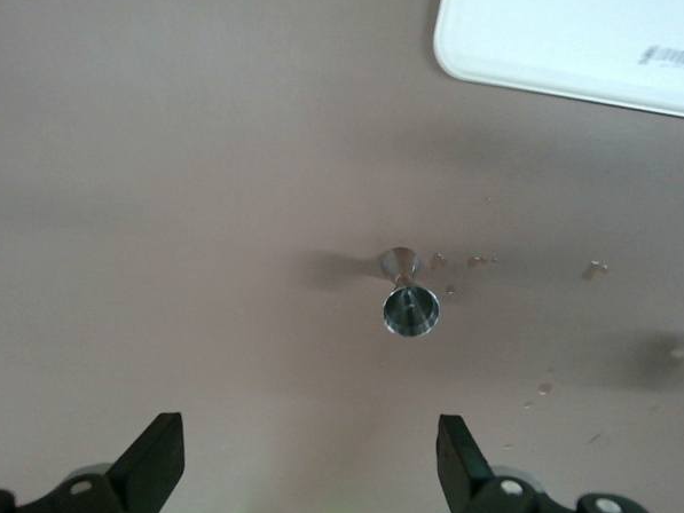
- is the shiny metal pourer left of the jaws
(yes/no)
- no
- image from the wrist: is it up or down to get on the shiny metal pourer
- up
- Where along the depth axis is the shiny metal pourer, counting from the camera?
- approximately 36.9 centimeters
